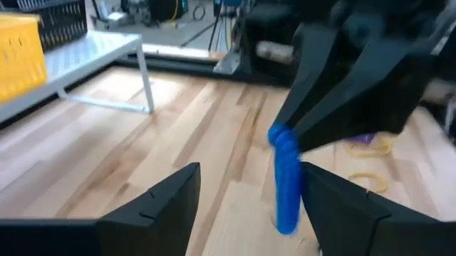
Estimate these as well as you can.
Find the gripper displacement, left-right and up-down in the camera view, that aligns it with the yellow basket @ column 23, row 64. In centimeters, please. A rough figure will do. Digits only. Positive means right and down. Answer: (-20, -4)
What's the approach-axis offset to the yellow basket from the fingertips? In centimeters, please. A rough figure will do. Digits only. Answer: 12
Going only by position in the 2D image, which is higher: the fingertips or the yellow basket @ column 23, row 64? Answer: the yellow basket @ column 23, row 64
